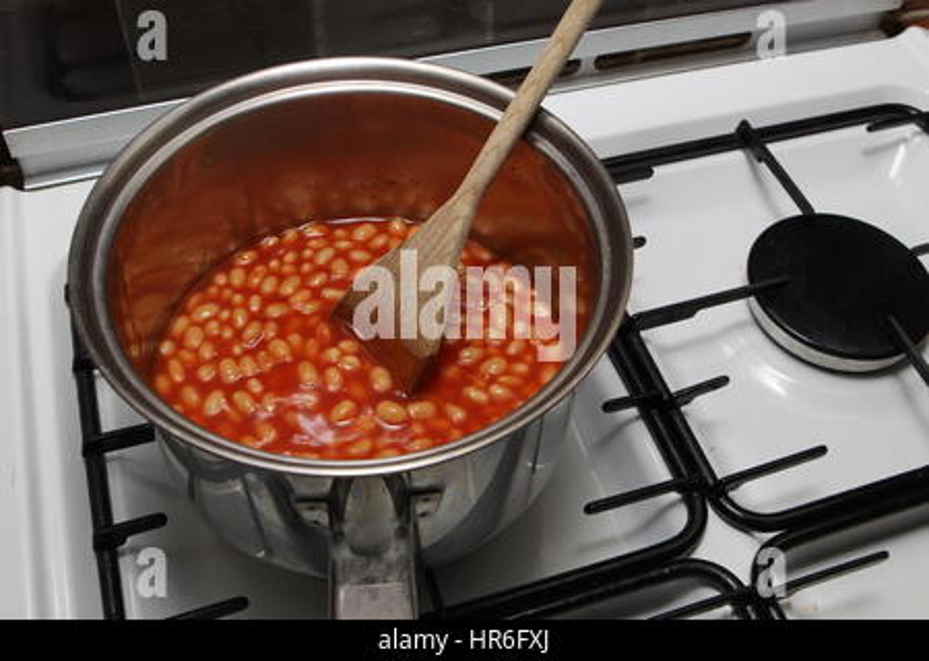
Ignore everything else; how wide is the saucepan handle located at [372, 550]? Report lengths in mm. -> about 25 mm
